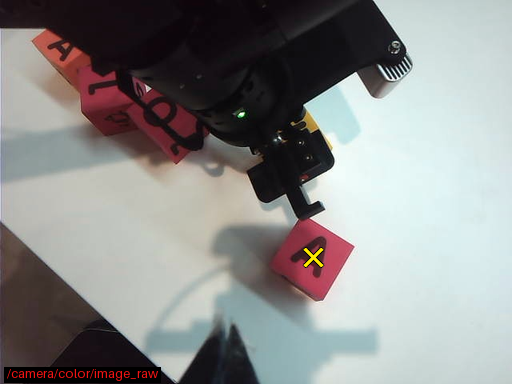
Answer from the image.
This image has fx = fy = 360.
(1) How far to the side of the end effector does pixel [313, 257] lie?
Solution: Right: 1.9 inches
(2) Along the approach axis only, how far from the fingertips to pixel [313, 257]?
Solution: 6.4 inches
